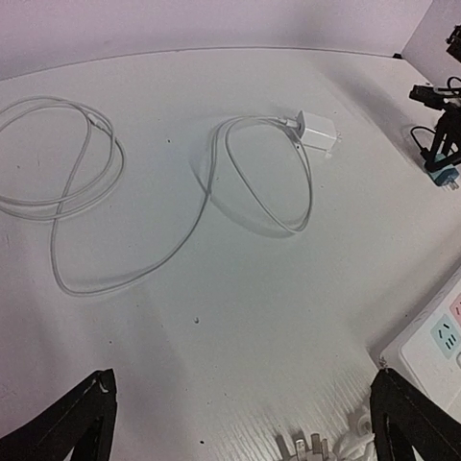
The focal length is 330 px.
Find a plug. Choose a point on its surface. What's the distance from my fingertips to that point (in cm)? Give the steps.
Where the fingertips would meet: pixel (243, 394), depth ≈ 9.3 cm
Plug: pixel (316, 132), depth ≈ 36.4 cm
Forward = object depth − fingertip depth = 36.4 − 9.3 = 27.1 cm
Right of the fingertips ≈ 8.4 cm
Down from the fingertips ≈ -16.1 cm
Distance = √(forward² + right² + down²) = √(27.1² + 8.4² + (-16.1)²) = 32.6 cm
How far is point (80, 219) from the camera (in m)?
0.254
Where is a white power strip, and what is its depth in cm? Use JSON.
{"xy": [436, 352], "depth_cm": 23.7}
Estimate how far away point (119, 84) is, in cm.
35.9
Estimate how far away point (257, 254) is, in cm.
28.2
